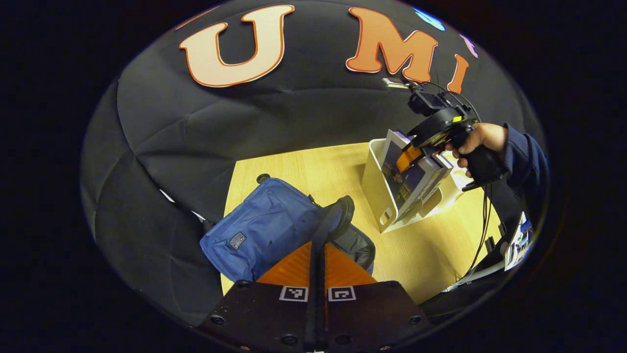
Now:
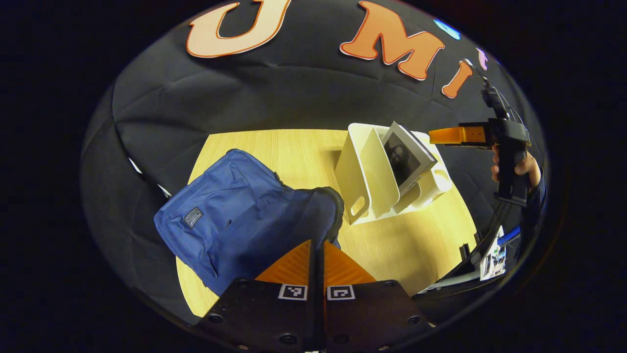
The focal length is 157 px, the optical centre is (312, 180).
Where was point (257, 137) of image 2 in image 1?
[284, 160]
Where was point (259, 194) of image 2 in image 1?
[296, 216]
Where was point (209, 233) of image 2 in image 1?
[253, 253]
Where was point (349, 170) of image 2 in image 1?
[373, 182]
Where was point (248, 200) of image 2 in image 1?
[286, 222]
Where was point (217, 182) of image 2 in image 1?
[256, 209]
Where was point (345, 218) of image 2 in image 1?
[375, 227]
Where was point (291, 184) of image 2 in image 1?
[322, 202]
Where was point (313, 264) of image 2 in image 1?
on the gripper
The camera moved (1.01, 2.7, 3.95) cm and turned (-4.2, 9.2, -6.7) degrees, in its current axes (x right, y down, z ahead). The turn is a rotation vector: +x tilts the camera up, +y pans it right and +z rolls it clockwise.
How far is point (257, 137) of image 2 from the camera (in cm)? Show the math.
Same point in image 1: (284, 160)
Lens distortion: too large to triangulate
Estimated depth ≈ 57.9 cm
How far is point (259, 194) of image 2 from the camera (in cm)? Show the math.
Same point in image 1: (296, 216)
Lens distortion: small
Without the rotation = (296, 216) rotated by (4.2, -9.2, 6.7) degrees = (267, 201)
Parallax in x = 267 - 259 = 8 px, too small to triangulate
Estimated depth ≈ 32.5 cm
